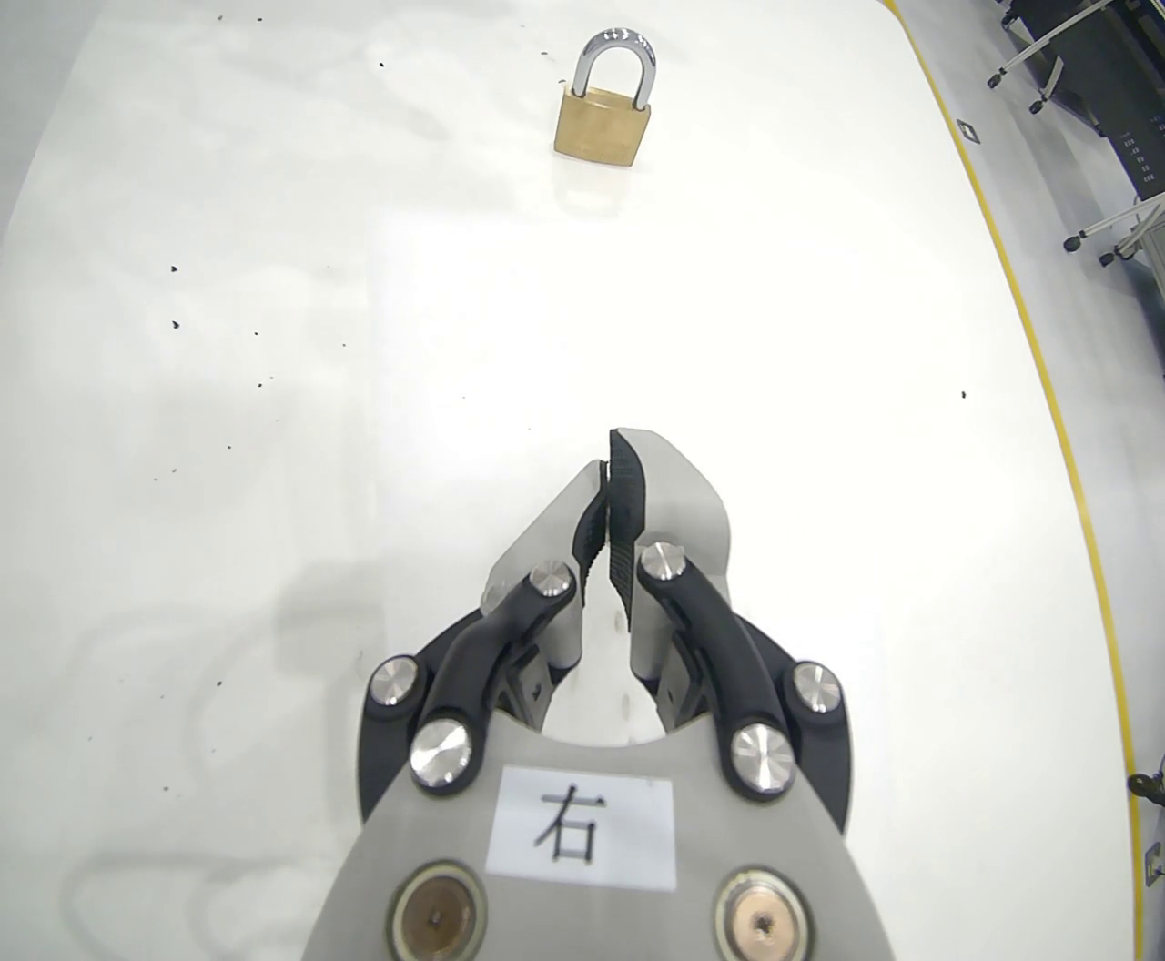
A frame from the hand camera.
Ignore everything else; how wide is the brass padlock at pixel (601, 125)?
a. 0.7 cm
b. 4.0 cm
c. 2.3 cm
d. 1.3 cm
b
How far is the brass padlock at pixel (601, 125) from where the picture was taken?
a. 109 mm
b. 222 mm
b
